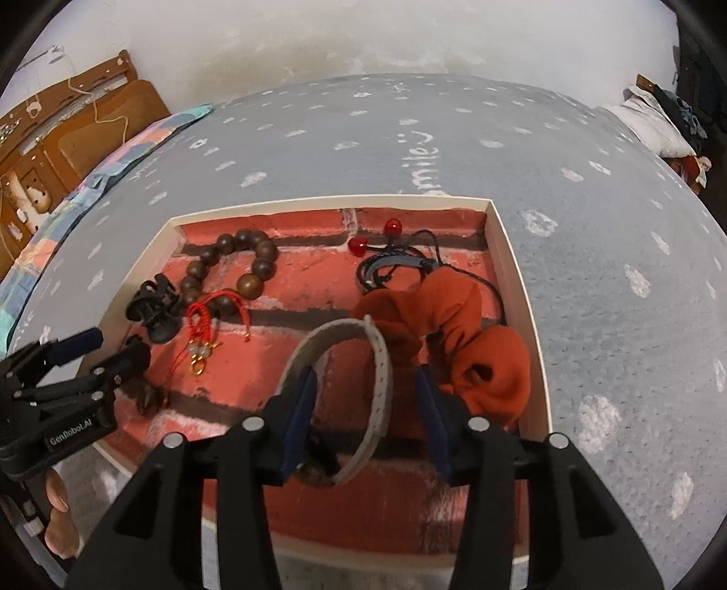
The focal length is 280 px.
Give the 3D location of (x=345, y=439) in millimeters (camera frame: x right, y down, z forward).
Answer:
(-10, 75, 137)

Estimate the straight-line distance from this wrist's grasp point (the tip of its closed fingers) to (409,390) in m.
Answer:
0.034

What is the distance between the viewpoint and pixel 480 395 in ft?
0.344

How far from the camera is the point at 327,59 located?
2.918ft

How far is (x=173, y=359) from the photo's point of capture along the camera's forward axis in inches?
6.99

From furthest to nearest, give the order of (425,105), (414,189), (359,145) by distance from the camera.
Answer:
(425,105) → (359,145) → (414,189)

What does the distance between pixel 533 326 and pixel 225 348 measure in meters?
0.197

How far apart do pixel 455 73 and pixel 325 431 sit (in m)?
1.369

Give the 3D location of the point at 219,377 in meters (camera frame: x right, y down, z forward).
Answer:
(-0.097, 0.053, 0.166)

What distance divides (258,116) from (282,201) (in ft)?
2.057

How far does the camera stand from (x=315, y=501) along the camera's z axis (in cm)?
11.6

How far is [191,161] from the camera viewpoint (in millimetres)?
478

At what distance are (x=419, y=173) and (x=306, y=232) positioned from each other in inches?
6.13

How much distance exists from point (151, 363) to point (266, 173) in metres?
0.294

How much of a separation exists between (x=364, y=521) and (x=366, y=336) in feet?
0.320

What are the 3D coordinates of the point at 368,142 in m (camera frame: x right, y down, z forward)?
(0.007, -0.239, 0.384)

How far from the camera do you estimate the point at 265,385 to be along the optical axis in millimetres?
160

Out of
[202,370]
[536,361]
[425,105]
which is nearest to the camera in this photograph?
[536,361]

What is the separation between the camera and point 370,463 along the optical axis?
12.7 centimetres

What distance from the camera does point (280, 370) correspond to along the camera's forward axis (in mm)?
166

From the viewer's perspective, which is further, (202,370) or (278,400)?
(202,370)

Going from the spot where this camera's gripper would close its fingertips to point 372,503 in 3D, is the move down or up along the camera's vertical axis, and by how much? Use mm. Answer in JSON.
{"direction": "down", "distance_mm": 67}

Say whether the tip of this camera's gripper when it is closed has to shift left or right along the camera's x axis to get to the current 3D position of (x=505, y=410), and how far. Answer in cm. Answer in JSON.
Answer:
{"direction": "right", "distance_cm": 5.6}

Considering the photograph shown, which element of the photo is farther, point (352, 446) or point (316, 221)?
point (316, 221)

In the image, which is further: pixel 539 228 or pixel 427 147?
pixel 427 147

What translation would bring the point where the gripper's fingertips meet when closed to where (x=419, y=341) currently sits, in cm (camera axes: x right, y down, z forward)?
(2.8, -1.4, 1.3)

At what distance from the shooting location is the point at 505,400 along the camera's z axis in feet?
0.321
